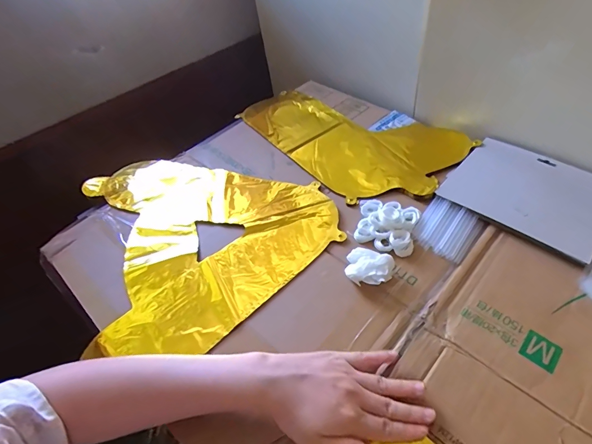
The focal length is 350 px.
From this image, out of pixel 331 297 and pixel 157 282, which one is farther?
pixel 157 282

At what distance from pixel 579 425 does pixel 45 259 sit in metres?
0.67

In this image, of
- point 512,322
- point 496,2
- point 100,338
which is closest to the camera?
point 512,322

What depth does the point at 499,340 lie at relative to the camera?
14.02 inches

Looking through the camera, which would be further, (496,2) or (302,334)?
(496,2)

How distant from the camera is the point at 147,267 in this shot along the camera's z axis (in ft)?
1.57

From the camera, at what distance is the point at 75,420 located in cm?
29.9

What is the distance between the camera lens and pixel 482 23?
0.51 metres

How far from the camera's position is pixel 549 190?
1.532 feet

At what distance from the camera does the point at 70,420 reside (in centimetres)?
29.8

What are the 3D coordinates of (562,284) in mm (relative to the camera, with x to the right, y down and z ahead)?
(308, 72, 389)

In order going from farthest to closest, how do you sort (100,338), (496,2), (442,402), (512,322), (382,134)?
1. (382,134)
2. (496,2)
3. (100,338)
4. (512,322)
5. (442,402)

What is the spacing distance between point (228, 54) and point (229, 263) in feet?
2.36

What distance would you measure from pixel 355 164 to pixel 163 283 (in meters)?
0.33

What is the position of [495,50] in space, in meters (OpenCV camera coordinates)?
(0.315, -0.271, 0.537)

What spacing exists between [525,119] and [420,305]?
1.410ft

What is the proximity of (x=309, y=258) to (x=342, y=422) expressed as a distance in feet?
0.66

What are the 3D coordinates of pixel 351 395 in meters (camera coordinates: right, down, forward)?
(0.050, 0.154, 0.312)

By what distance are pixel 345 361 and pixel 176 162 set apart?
447mm

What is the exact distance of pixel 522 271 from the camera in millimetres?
407

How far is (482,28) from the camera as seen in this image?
51.8 cm

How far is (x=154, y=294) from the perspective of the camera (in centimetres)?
45.3

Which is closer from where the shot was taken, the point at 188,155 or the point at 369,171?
the point at 369,171
